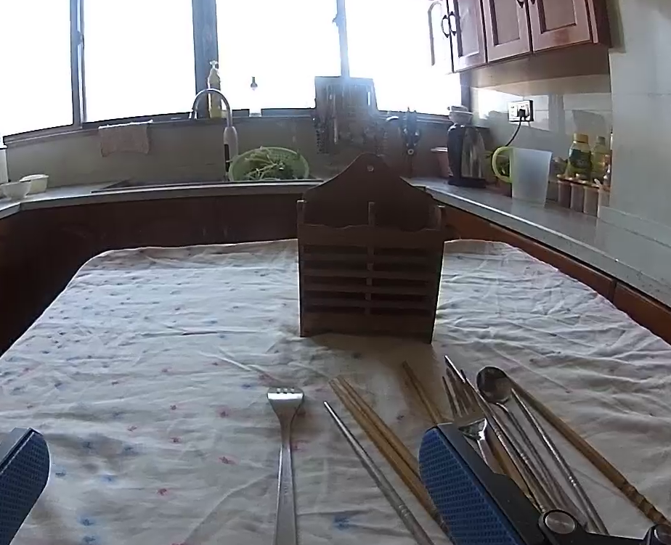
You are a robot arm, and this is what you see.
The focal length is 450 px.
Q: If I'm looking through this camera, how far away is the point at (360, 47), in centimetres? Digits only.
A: 205.5
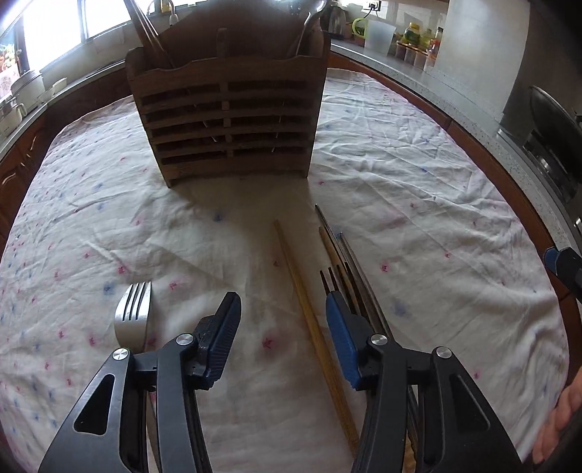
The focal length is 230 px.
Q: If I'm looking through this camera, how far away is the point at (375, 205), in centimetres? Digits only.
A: 20.3
